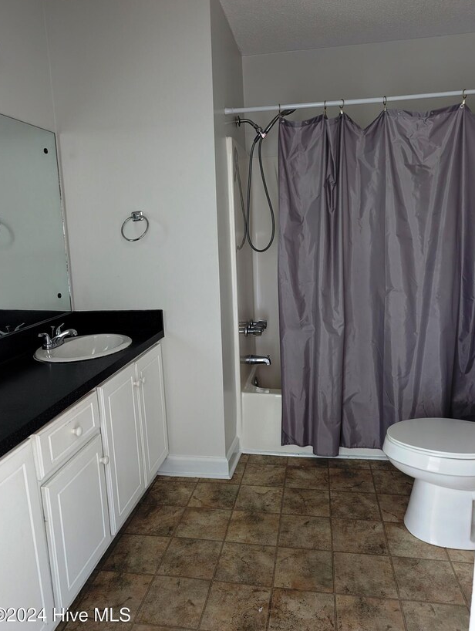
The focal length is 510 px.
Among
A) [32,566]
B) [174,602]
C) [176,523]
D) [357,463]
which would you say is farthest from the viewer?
[357,463]

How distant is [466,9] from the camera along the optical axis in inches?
102

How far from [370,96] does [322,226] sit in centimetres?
111

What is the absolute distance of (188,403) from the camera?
2.63 metres

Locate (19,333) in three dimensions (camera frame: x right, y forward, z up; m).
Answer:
(-0.92, 2.17, -0.08)

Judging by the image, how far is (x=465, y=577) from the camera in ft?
6.25

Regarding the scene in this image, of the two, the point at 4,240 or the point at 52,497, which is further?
the point at 4,240

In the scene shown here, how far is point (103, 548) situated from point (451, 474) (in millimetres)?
1355

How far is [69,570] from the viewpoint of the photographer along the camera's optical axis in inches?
64.3

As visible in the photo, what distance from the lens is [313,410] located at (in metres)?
2.72

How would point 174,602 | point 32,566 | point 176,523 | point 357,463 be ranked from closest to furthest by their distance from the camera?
point 32,566, point 174,602, point 176,523, point 357,463

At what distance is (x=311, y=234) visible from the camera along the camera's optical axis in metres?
2.59

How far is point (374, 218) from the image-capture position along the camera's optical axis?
2.54 m

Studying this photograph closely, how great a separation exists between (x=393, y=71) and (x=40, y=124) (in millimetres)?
2036

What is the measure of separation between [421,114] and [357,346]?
3.79 ft

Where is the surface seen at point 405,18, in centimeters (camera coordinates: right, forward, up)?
(88, 269, 156)

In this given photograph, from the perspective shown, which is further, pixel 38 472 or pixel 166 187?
pixel 166 187

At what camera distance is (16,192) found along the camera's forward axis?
2.20m

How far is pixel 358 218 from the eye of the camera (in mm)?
2556

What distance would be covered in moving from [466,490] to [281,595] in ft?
2.77

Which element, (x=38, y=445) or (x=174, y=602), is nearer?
(x=38, y=445)

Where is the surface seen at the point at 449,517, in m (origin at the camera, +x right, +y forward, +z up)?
(0.86, 2.07, -0.82)

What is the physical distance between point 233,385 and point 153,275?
2.47 feet
